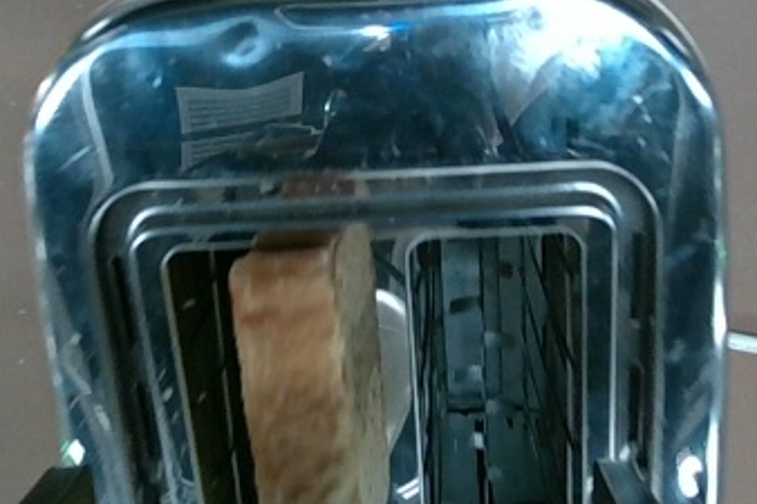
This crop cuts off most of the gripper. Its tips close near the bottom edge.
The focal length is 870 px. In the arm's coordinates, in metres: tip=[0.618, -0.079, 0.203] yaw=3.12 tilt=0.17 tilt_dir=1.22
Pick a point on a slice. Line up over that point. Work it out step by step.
Slice: pixel (314, 453)
Going straight down, the gripper lands at: (348, 456)
Gap right in the image ≈ -0.006 m
Gap up in the image ≈ 0.000 m
Image right, in the arm's axes = (cos(yaw), sin(yaw)) = (cos(3.12), sin(3.12)) = (-1.000, 0.022)
Image up, in the arm's axes = (-sin(yaw), cos(yaw)) = (-0.022, -1.000)
Move = gap right × image right + gap up × image up = -0.006 × (-1.000, 0.022) + 0.000 × (-0.022, -1.000) = (0.006, 0.000) m
Goal = tip + move = (0.618, -0.079) + (0.006, 0.000) = (0.624, -0.079) m
Distance to move = √(0.006² + 0.000²) = 0.006 m
Lined up to begin with (within 0.02 m)? 0.006 < 0.02, so yes
